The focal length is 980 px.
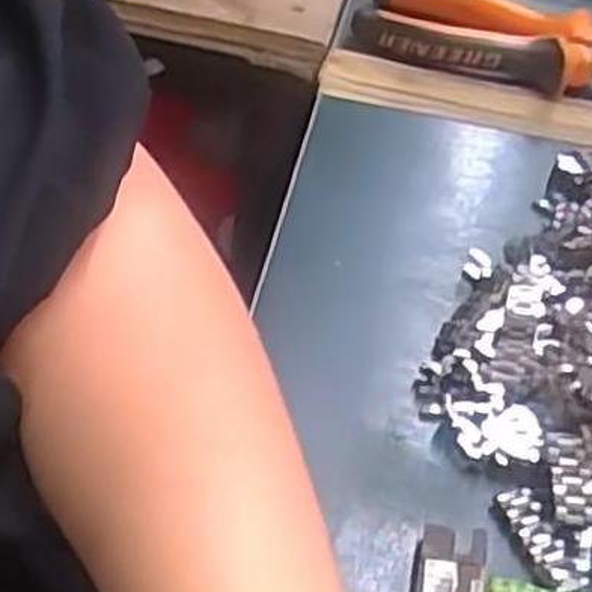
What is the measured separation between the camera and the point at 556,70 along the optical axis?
0.513 metres

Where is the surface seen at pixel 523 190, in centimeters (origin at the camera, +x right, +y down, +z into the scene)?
(10.2, -4.8, 46.4)

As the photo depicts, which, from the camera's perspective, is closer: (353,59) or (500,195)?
(500,195)

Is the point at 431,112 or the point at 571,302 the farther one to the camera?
the point at 431,112

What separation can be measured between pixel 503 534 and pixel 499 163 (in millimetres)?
200

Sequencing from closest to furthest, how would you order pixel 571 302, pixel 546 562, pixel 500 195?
1. pixel 546 562
2. pixel 571 302
3. pixel 500 195

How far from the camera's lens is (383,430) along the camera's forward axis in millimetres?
364

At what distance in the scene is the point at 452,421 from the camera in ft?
1.191

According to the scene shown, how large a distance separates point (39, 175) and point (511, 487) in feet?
0.640

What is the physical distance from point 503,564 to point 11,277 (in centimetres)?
18.8

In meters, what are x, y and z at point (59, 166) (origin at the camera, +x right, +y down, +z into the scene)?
(-0.065, -0.035, 0.263)

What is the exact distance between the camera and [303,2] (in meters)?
0.576

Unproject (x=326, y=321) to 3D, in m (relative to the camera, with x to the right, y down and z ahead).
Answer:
(0.011, 0.011, 0.404)

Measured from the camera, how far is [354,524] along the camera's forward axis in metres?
0.338

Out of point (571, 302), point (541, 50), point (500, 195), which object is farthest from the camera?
point (541, 50)

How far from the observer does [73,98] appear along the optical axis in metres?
0.274

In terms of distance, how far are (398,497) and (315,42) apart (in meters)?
0.299

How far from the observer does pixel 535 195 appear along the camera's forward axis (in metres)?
0.465

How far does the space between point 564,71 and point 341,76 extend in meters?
0.110

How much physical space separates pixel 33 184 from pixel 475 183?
0.254 meters

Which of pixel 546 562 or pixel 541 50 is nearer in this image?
pixel 546 562

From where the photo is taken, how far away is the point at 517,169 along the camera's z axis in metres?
0.476

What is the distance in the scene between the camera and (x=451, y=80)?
51.5 cm
